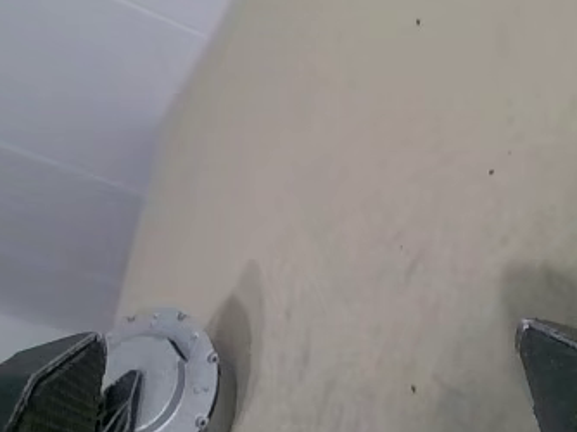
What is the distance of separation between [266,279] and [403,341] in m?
0.137

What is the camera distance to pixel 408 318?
0.209 metres

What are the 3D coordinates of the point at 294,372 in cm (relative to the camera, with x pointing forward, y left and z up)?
(27.3, -0.2, -6.3)

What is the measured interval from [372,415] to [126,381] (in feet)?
0.505

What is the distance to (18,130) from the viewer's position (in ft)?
3.037

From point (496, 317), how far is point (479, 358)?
0.037 feet

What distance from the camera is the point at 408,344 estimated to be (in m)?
0.203

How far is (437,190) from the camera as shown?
22.0cm

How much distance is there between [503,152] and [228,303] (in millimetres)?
211

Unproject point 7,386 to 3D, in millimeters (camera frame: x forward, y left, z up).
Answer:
(72, 31, -19)

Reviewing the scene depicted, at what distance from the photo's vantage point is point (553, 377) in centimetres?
9.3

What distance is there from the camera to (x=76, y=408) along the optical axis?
0.087 metres

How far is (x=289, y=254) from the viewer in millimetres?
319

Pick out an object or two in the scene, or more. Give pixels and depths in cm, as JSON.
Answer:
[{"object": "lid", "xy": [158, 391], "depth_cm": 31.7}]

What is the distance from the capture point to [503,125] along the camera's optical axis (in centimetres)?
20.0
